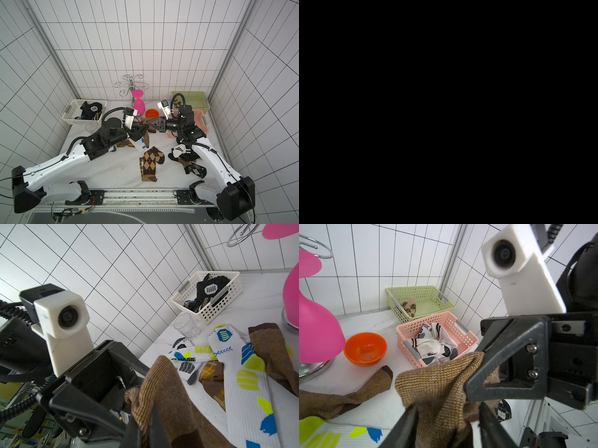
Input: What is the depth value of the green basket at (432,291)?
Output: Around 0.772m.
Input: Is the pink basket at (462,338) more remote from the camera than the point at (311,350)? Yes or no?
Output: Yes.
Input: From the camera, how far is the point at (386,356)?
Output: Around 0.429m.
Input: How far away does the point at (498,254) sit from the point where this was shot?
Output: Around 0.107m.
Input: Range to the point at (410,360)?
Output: Around 0.447m.
